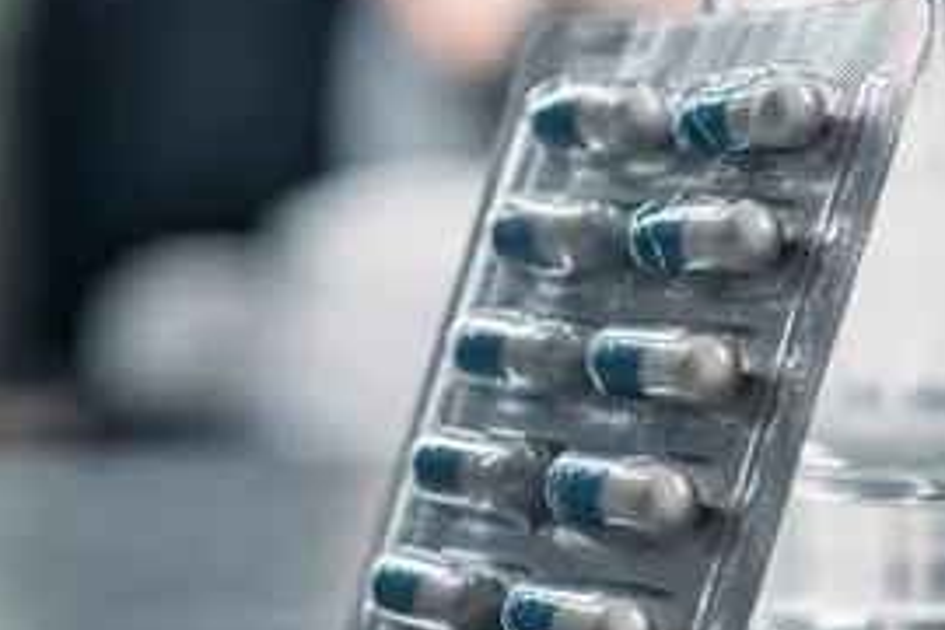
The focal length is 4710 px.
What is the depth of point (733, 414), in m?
0.561
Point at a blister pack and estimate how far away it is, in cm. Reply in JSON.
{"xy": [635, 362], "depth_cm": 57.0}
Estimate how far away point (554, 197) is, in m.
0.612
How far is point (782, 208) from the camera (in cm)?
57.0
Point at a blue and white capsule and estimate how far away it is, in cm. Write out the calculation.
Position in the image: (705, 236)
Endpoints: (631, 236), (782, 236)
Span in pixels = 782 - 631 = 151 px
True span ~ 1.8 cm
Distance from the camera = focal length * true span / span in pixels = 4710 * 1.8 / 151 = 56.1 cm
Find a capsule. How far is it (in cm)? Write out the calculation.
Position in the image: (666, 365)
Endpoints: (589, 358), (740, 372)
Span in pixels = sqrt((740 - 589)**2 + (372 - 358)**2) = 152 px
True span ~ 1.8 cm
Distance from the camera = focal length * true span / span in pixels = 4710 * 1.8 / 152 = 55.8 cm
